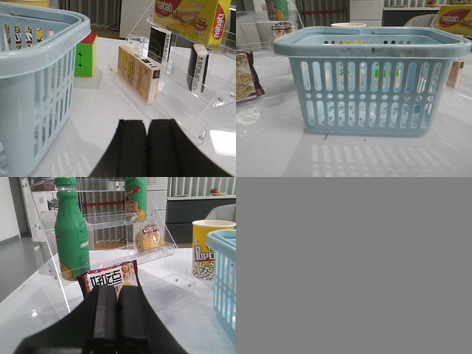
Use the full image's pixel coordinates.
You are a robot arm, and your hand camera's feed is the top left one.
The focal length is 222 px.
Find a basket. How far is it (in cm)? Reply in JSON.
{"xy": [54, 26], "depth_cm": 37.3}
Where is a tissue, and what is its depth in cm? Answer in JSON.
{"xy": [197, 67], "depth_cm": 38.8}
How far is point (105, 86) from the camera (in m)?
0.540
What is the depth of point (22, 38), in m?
0.385
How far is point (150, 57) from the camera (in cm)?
53.4
